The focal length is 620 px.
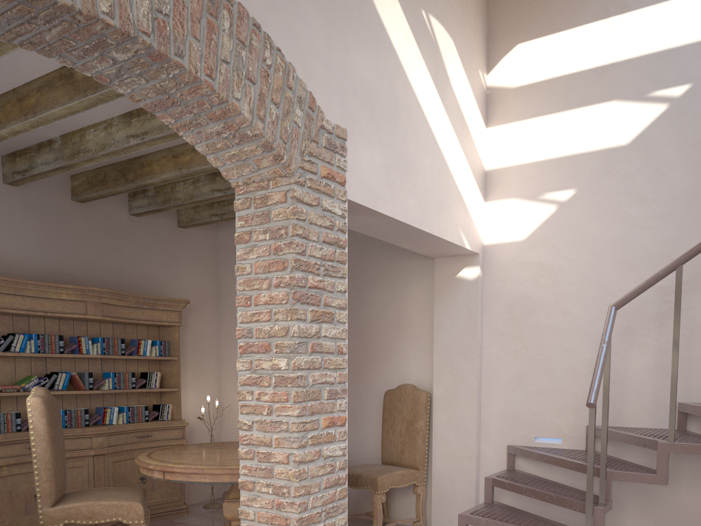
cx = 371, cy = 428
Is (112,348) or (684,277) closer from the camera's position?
(684,277)

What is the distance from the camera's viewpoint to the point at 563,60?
174 inches

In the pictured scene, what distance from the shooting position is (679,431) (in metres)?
4.05

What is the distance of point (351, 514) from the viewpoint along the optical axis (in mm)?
5721

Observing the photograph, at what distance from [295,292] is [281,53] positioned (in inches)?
41.2

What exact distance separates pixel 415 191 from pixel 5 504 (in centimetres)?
356

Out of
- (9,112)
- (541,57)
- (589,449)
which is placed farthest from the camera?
(541,57)

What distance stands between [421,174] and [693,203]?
1.80m

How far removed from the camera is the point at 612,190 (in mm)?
4317

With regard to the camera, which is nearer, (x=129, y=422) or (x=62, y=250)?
(x=62, y=250)

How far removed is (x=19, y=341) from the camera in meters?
4.52

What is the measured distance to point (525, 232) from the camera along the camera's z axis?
15.3ft

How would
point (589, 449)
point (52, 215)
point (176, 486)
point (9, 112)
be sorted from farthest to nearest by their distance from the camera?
point (176, 486)
point (52, 215)
point (9, 112)
point (589, 449)

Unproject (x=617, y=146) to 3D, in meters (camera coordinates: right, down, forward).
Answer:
(1.70, -1.94, 4.28)

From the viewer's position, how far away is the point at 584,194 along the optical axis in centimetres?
442

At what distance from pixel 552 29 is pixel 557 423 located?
283 cm

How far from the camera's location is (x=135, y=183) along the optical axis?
180 inches

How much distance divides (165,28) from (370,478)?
10.5 ft

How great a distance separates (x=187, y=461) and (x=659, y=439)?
9.52 ft

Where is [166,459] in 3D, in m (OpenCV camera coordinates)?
(-1.37, 0.21, 4.14)

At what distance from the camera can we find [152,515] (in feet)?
18.1

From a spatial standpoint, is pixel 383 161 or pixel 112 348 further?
pixel 112 348

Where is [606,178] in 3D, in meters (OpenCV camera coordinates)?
(1.64, -1.75, 4.33)
